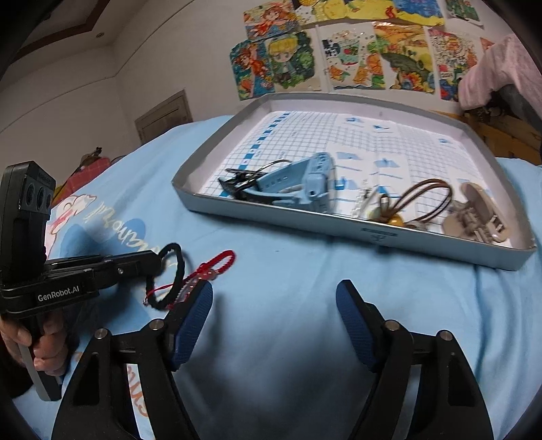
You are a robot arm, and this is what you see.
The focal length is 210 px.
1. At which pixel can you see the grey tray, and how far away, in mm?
(355, 224), 125 millimeters
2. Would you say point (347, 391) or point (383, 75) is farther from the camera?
point (383, 75)
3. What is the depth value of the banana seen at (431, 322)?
not in view
